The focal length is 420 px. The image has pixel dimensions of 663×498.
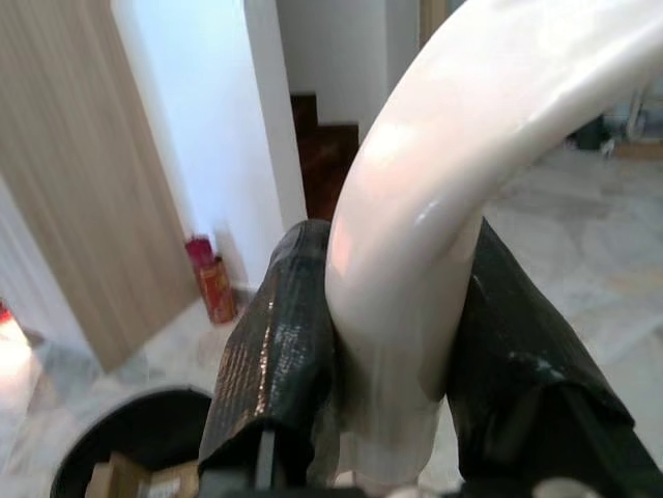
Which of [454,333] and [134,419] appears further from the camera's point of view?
[134,419]

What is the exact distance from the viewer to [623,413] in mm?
71

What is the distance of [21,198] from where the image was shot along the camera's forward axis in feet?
3.296

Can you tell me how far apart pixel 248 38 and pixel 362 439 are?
1.094 meters

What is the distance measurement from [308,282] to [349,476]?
41 mm

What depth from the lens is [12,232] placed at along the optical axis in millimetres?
1072

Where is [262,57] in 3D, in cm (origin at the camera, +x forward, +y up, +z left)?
(106.3, 47.2, 17.9)

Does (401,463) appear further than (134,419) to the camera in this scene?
No

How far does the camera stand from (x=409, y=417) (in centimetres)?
7.4

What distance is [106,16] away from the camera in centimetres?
111.6

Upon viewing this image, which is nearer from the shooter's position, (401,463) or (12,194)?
(401,463)

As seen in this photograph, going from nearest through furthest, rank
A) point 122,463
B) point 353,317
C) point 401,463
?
point 353,317, point 401,463, point 122,463

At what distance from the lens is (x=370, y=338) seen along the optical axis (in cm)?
6.1

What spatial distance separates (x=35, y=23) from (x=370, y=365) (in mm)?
1265

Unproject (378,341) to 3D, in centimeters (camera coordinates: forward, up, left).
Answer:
(6.1, -1.4, -0.7)

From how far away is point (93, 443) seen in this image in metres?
0.827

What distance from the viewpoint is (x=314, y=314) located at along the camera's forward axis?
58 mm

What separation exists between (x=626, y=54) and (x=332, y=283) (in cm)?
5.0

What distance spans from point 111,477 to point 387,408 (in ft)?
3.207

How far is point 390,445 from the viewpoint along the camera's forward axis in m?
0.079

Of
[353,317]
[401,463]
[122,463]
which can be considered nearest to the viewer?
[353,317]

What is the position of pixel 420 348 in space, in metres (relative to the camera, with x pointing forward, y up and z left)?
(0.064, -0.016, -0.013)

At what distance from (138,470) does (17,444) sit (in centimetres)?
46.2
